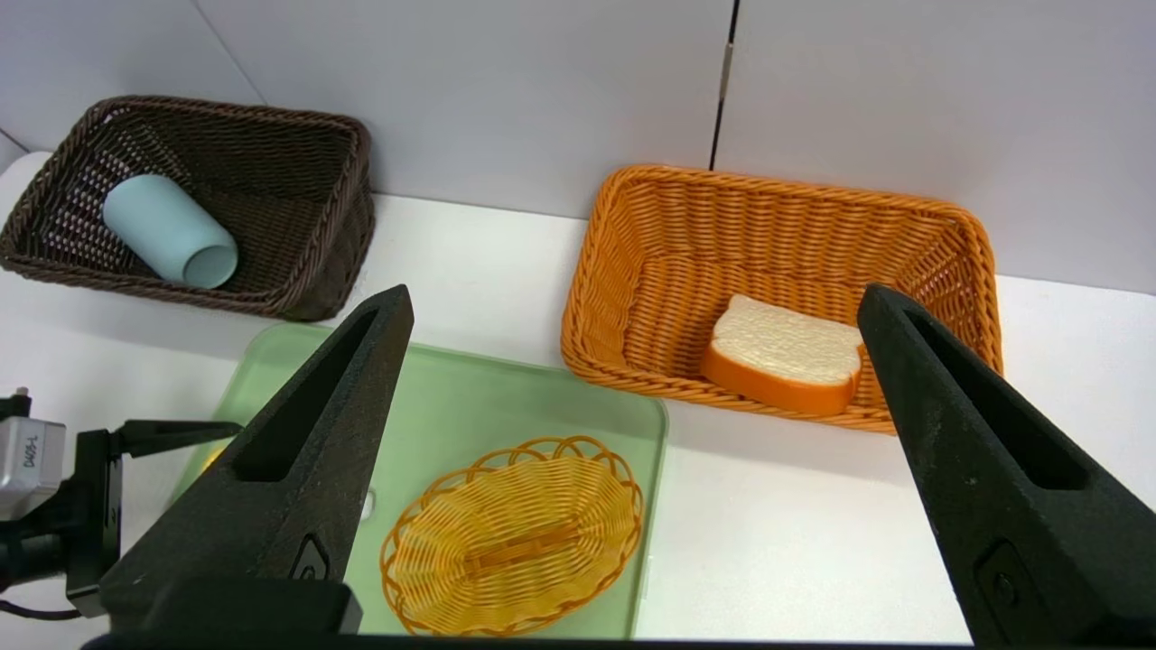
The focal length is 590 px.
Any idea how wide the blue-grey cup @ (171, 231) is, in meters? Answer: approximately 0.069 m
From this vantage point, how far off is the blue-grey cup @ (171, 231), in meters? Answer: approximately 0.512 m
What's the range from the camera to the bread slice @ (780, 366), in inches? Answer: approximately 15.0 in
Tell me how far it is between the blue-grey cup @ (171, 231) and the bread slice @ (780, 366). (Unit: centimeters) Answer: approximately 52.0 cm
